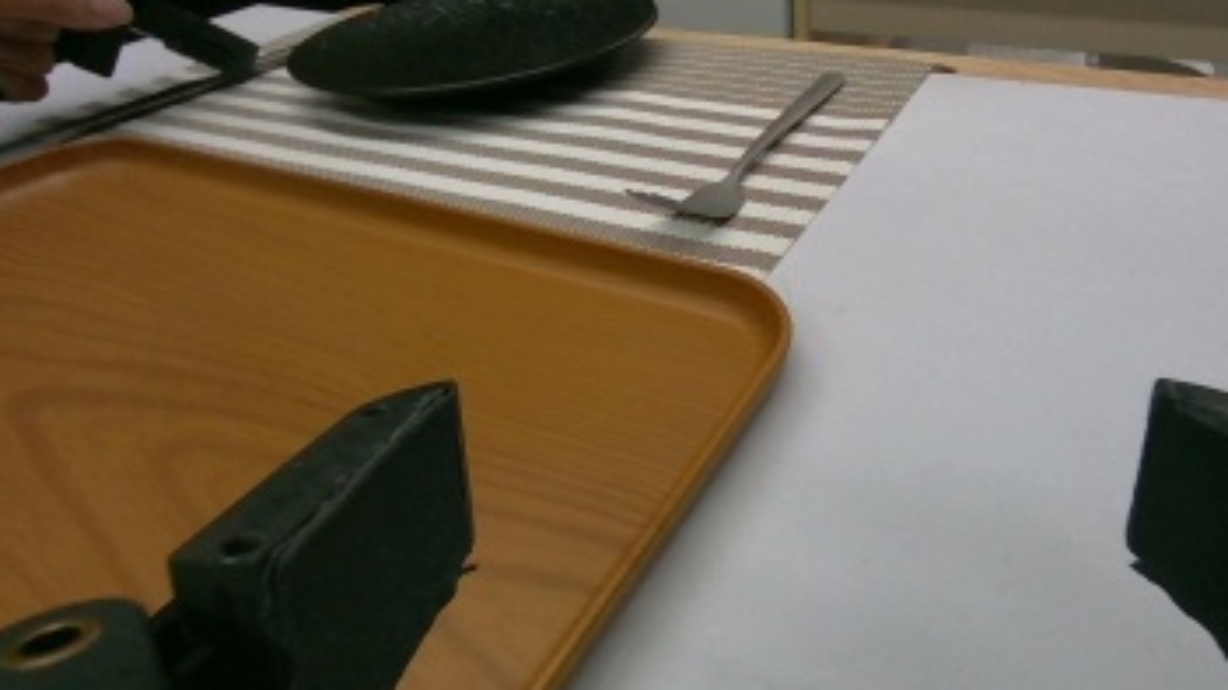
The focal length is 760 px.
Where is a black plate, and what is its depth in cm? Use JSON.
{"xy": [470, 40], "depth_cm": 46.7}
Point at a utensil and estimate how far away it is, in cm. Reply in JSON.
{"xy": [715, 201], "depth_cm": 29.8}
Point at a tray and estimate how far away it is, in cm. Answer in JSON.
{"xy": [225, 295], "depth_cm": 25.8}
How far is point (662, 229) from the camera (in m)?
0.284
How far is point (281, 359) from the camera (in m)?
0.229
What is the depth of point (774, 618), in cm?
15.6
